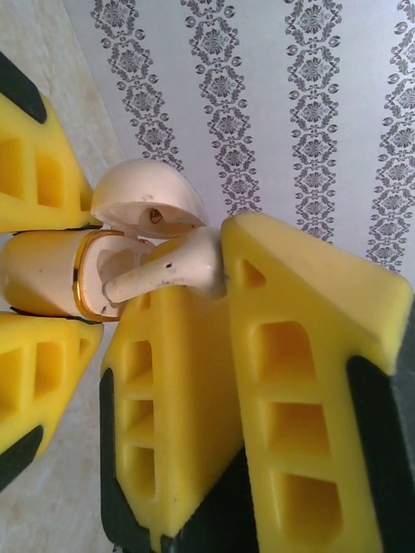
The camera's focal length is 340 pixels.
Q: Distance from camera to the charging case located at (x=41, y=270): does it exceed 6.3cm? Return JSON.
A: {"result": true}
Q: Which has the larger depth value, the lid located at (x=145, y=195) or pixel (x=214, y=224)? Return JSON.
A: {"result": "pixel (x=214, y=224)"}
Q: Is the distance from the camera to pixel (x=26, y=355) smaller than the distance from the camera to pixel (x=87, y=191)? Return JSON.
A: {"result": true}
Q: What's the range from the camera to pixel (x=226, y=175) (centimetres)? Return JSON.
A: {"result_cm": 62.8}
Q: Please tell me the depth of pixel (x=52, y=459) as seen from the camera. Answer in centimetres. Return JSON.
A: {"result_cm": 43.5}
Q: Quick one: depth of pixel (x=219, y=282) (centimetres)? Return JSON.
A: {"result_cm": 6.9}
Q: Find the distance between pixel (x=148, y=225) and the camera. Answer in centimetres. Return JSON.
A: {"result_cm": 9.2}
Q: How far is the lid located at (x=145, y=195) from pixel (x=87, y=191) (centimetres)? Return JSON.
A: {"result_cm": 1.8}
